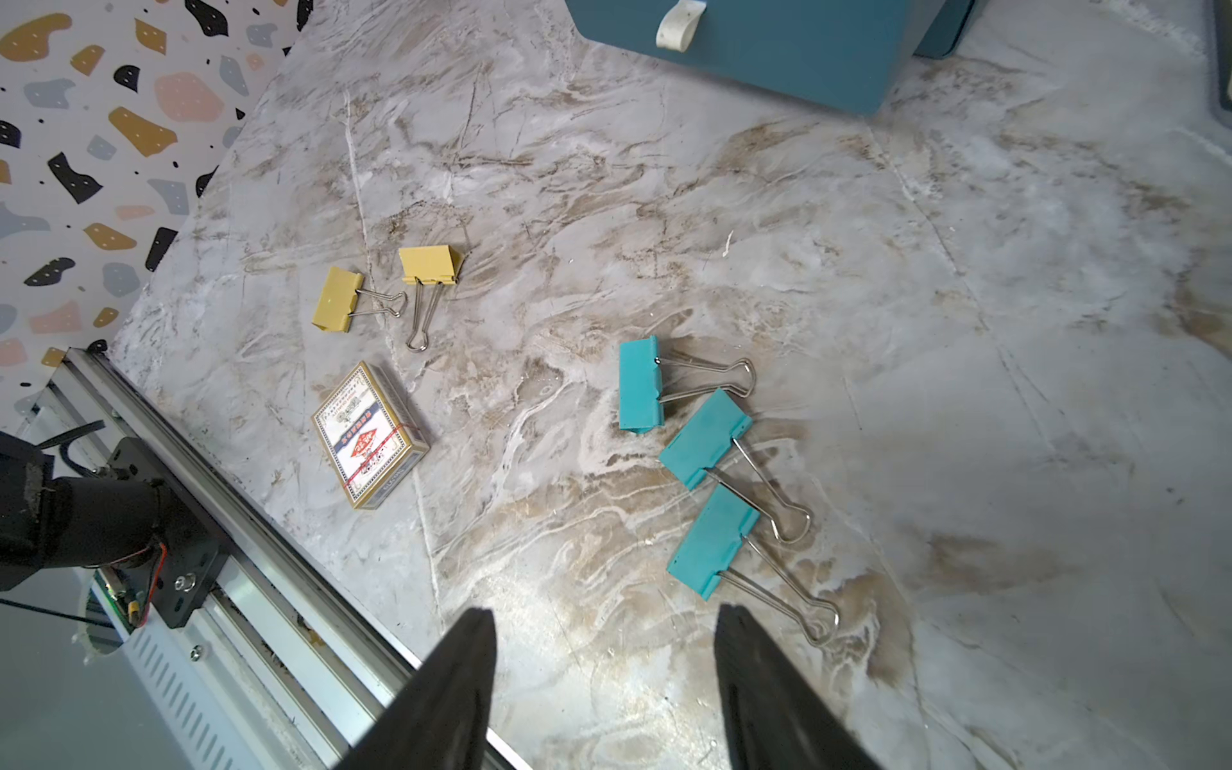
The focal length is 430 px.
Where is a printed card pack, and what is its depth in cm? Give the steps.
Pixel: (371, 432)
Opposite edges: (344, 378), (395, 486)
Size in pixels = √((395 − 344)² + (486 − 378)²) = 119 px
Physical size ≈ 9.1 cm
Depth = focal length × physical size ÷ size in pixels = 430 × 9.1 ÷ 119 = 32.9 cm
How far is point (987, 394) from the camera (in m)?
0.21
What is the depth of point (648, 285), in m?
0.29
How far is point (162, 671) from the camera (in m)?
0.33
